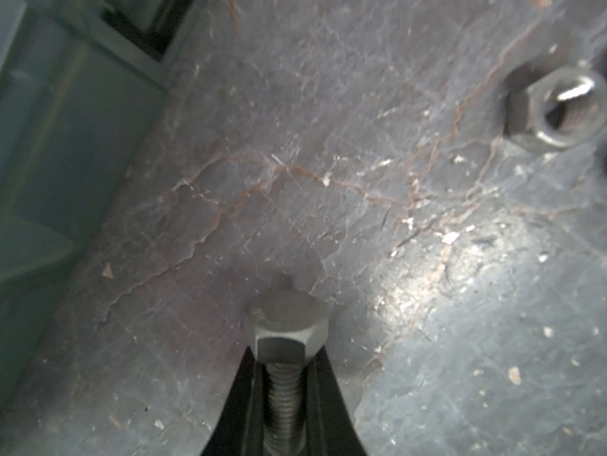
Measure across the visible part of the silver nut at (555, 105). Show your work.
Real size ≈ 2.2 cm
Opposite edges: (541, 78), (576, 145)
Size in the image = √((576 - 541)² + (145 - 78)²) = 76 px
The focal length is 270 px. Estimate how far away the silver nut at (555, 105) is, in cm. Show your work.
Distance from the camera = focal length · real size / size in the image = 270 · 2.2 / 76 = 7.8 cm
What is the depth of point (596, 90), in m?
0.078
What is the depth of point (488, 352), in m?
0.099
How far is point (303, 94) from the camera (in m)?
0.096
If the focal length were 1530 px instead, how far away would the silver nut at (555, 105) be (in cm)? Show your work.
Distance from the camera = focal length · real size / size in the image = 1530 · 2.2 / 76 = 44.3 cm
